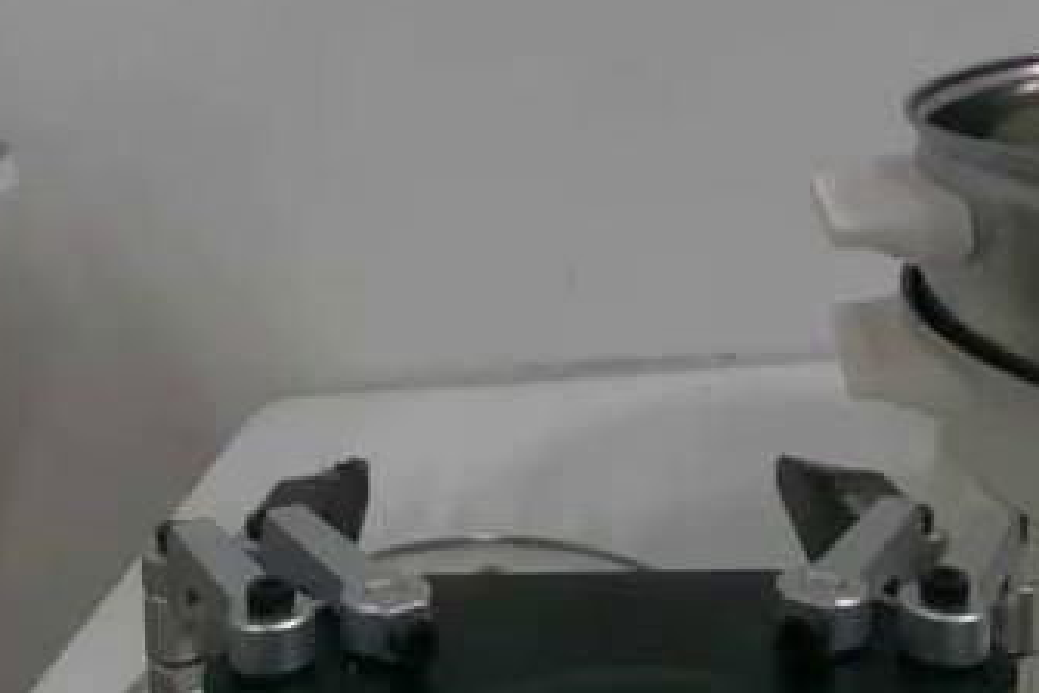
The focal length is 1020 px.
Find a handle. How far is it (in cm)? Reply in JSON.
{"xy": [889, 211], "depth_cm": 34.0}
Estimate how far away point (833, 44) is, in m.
0.65
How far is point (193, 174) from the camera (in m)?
0.72
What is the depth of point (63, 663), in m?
0.48
